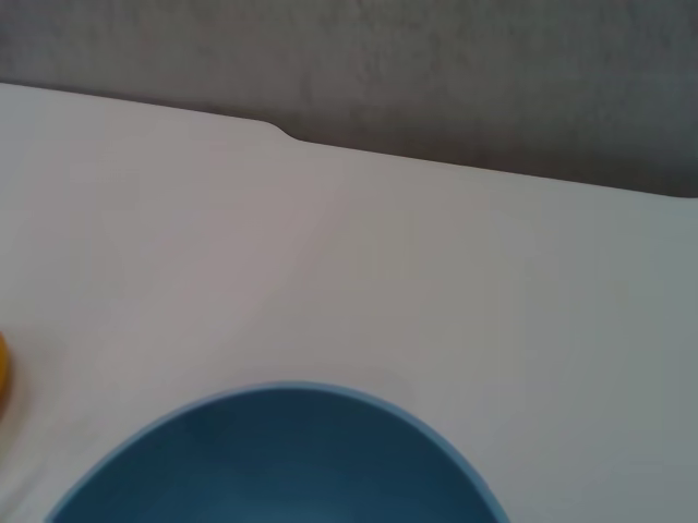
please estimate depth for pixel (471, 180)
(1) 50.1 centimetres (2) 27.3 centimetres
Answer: (1) 50.1 centimetres
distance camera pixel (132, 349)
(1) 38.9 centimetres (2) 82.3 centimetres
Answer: (1) 38.9 centimetres
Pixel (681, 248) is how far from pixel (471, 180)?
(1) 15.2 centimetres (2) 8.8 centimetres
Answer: (1) 15.2 centimetres
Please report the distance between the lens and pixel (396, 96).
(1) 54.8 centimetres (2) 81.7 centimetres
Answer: (1) 54.8 centimetres
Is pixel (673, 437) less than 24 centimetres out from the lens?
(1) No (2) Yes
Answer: (1) No
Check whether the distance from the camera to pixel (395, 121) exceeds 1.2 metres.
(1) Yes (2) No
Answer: (2) No
